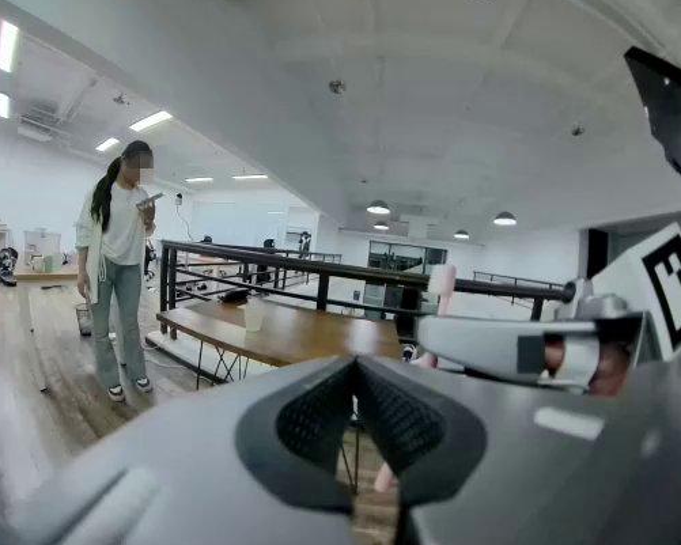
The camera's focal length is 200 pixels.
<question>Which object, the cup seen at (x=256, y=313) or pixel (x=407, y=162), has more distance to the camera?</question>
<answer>pixel (x=407, y=162)</answer>
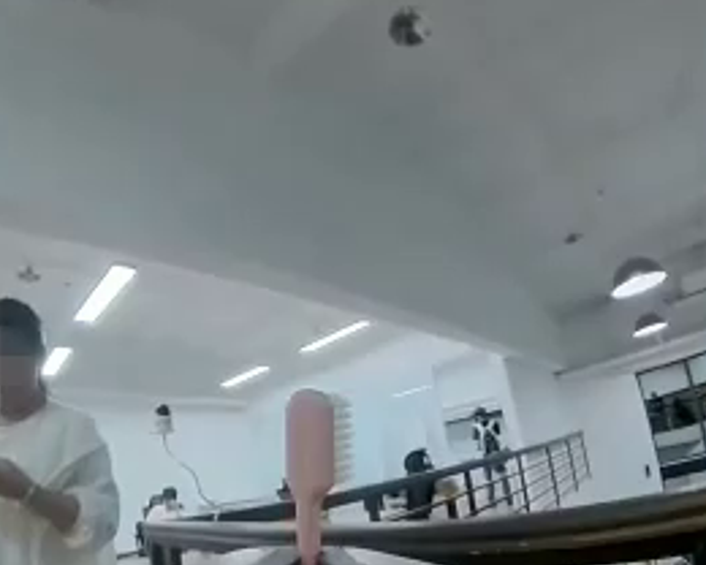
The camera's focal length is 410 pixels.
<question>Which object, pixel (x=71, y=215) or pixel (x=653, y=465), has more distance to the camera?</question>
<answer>pixel (x=653, y=465)</answer>
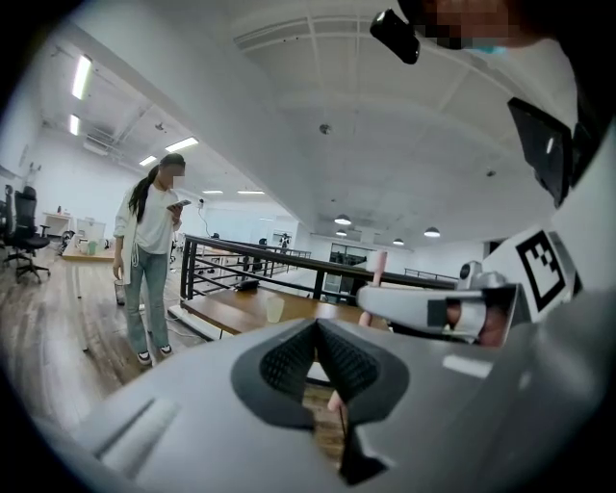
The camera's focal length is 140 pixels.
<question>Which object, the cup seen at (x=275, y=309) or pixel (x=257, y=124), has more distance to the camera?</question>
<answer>pixel (x=257, y=124)</answer>
